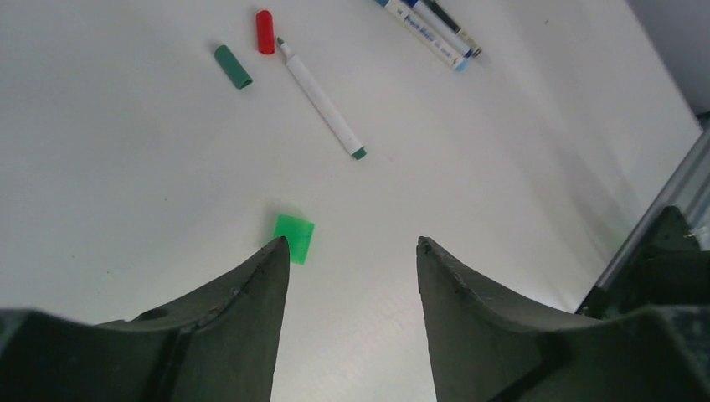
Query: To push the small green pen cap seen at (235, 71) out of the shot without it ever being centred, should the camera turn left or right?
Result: right
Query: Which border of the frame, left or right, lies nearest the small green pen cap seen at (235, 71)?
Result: left
